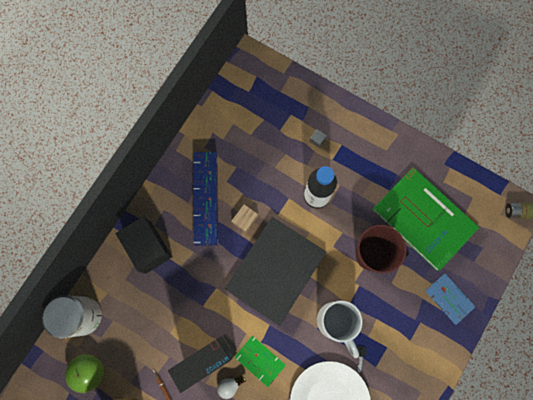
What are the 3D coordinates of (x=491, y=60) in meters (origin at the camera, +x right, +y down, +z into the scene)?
(0.842, -0.521, 1.957)

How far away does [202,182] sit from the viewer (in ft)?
3.444

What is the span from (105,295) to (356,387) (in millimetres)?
517

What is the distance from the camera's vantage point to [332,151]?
3.594 feet

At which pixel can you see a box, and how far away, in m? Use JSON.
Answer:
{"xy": [202, 363], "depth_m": 0.849}

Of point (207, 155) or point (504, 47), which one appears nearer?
point (207, 155)

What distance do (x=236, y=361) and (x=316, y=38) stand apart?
1.360 m

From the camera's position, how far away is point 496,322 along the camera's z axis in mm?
1758

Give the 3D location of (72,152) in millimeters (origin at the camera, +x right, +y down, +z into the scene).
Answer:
(-702, -173, 1892)

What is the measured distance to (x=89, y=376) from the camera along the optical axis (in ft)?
3.112

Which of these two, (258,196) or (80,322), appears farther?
(258,196)

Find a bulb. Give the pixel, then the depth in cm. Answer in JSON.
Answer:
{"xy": [230, 387], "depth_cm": 96.7}

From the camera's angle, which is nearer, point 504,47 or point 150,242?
point 150,242

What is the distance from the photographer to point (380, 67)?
76.89 inches

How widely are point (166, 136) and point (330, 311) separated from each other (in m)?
0.477

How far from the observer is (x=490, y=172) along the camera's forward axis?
1.084m

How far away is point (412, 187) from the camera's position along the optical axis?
3.489 ft

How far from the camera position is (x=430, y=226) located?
3.433ft

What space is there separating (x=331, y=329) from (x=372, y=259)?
16.1cm
